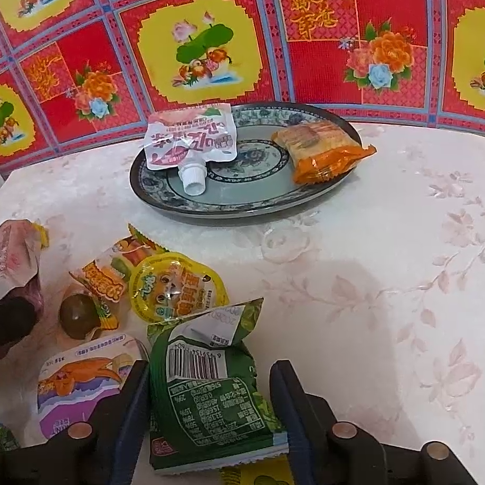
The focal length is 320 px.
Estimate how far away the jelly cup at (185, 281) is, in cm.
15.5
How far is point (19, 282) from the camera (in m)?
0.135
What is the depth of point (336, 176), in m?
0.170
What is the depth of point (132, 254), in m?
0.168
